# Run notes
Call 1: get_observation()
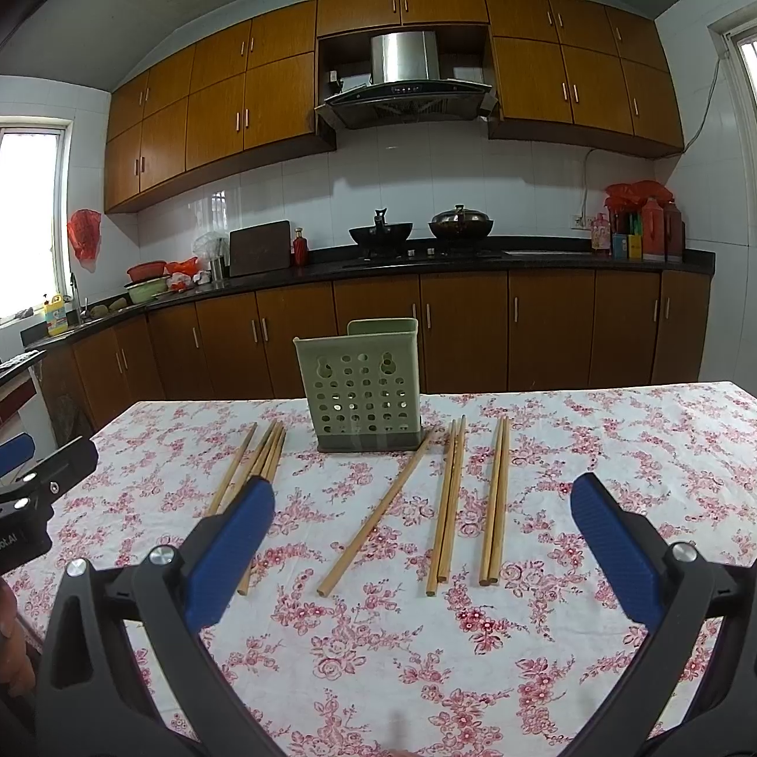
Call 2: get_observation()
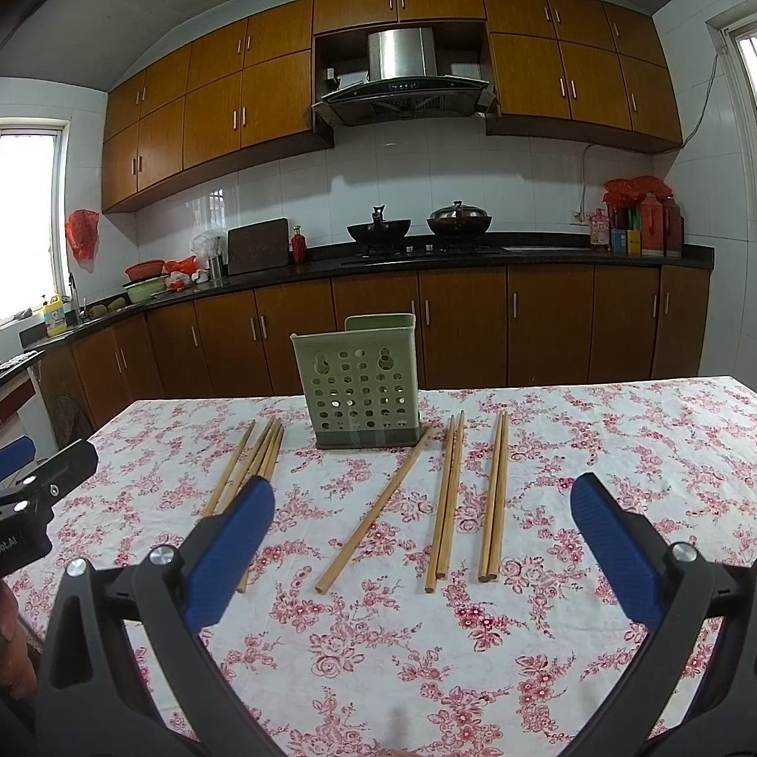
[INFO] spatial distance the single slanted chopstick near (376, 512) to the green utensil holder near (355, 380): 14.6 cm
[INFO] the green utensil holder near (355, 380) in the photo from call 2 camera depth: 38.7 cm
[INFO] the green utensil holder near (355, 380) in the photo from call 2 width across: 13.3 cm
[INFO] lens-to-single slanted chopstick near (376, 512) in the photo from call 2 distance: 31.4 cm
